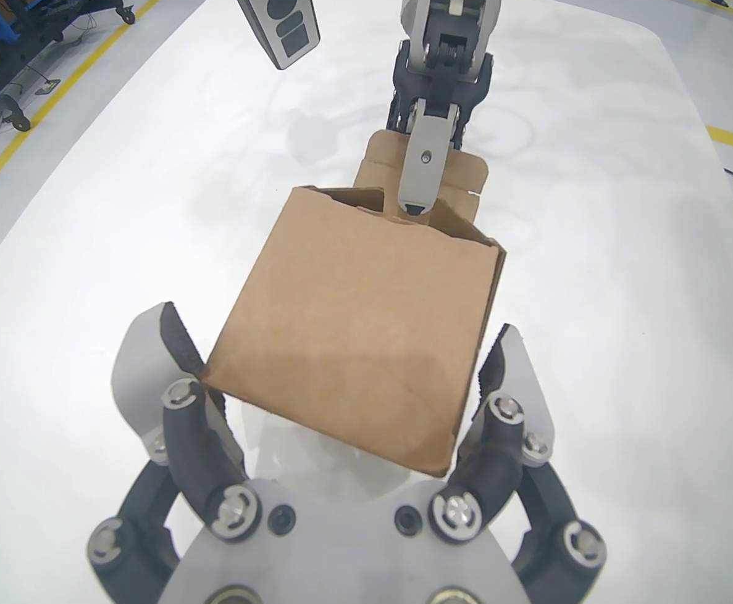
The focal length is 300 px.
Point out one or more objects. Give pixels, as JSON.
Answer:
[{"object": "black wheeled stand", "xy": [8, 100]}]

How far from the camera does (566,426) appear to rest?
0.538 feet

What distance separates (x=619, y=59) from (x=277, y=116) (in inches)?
15.47

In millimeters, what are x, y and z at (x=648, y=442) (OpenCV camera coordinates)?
(161, 79, 162)

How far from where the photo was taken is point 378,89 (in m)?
0.278

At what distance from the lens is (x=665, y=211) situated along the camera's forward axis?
0.234 meters

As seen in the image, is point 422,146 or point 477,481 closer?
point 477,481

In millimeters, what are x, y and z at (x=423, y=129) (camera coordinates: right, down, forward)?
(29, -87, 151)

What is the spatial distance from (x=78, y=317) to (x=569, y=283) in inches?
13.01

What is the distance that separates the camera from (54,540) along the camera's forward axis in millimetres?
123

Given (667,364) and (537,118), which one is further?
(537,118)

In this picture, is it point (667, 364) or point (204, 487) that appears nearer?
point (204, 487)

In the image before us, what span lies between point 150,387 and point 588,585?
0.368 ft

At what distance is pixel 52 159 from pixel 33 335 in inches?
62.92

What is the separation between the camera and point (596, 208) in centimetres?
23.2

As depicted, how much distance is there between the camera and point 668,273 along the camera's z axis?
21.0cm

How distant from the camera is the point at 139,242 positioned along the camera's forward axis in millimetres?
202

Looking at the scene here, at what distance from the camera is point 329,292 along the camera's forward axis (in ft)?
0.339
